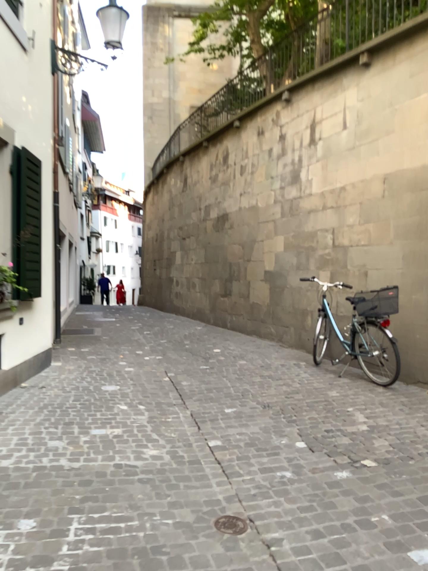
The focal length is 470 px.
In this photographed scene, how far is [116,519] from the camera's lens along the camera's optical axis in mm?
2334

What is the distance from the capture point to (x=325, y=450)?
327cm

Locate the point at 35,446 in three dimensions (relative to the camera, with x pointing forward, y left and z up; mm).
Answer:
(3189, 1208, -1135)

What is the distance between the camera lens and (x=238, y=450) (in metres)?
3.31

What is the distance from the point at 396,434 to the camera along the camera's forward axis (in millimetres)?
3539

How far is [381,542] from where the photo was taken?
2.21 meters

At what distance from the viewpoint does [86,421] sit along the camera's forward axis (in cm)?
373

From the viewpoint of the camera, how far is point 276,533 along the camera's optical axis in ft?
7.55

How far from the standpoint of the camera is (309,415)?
13.2 feet

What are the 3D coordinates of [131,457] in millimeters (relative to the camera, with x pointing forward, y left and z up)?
(3111, 542, -1181)

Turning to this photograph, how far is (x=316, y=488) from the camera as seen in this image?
273 centimetres

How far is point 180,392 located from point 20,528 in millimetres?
2603

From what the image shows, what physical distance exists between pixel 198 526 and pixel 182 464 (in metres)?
0.75

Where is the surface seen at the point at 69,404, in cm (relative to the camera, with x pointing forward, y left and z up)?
(414, 127, -110)
